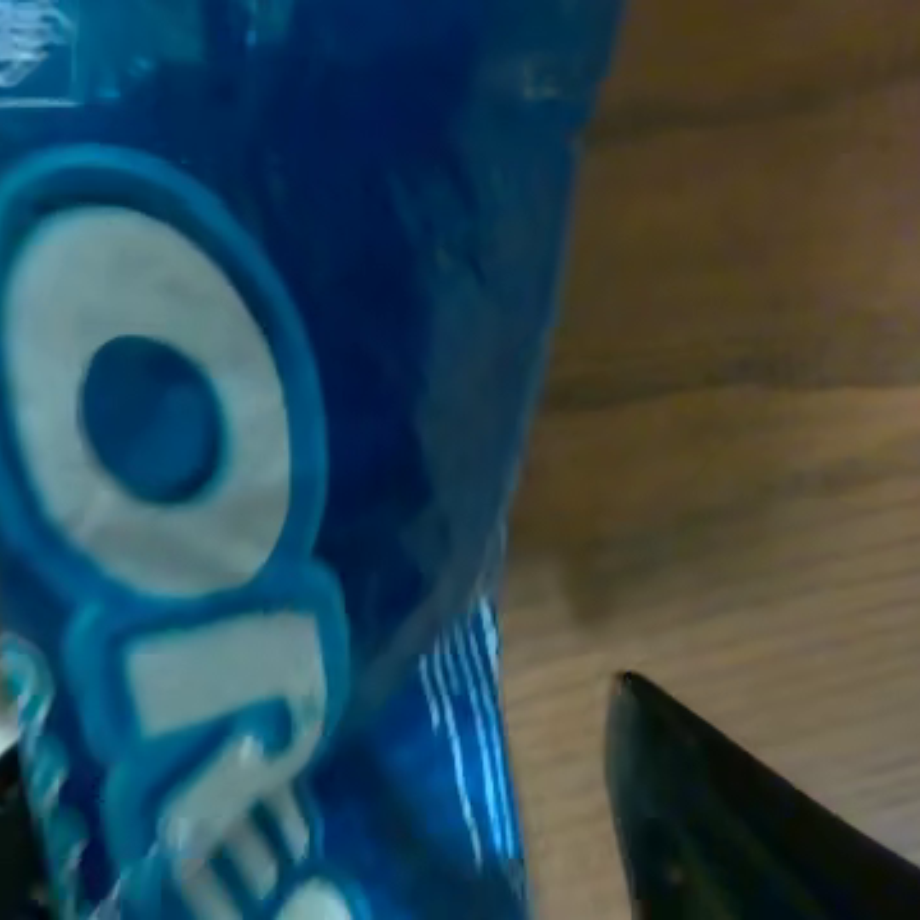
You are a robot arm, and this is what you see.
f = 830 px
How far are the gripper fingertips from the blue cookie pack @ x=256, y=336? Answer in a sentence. Distance from the claw tips to the blue cookie pack @ x=256, y=336 is estimated at 5.3cm.
